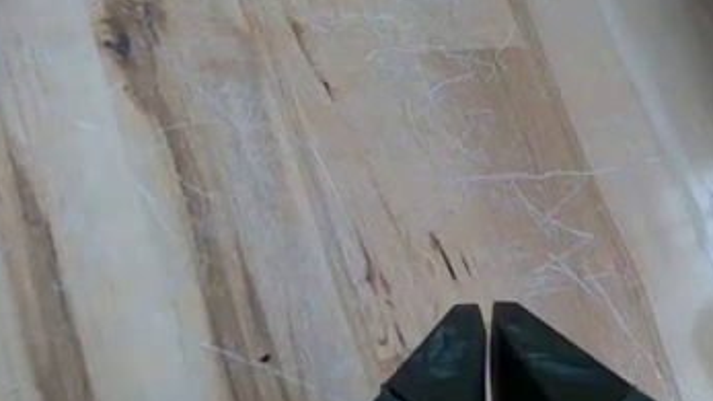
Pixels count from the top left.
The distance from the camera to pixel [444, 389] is 7.1 cm.
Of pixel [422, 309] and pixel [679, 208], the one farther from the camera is pixel [679, 208].
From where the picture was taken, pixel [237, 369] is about 15.1 cm away.
